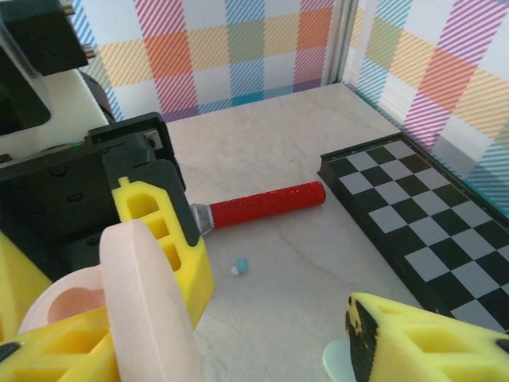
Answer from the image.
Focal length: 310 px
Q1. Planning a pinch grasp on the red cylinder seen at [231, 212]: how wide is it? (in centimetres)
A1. 3.6 cm, roughly.

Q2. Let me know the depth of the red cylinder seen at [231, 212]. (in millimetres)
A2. It's 472 mm away.

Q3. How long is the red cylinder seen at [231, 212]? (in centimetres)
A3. I'd put the red cylinder seen at [231, 212] at 18.2 cm.

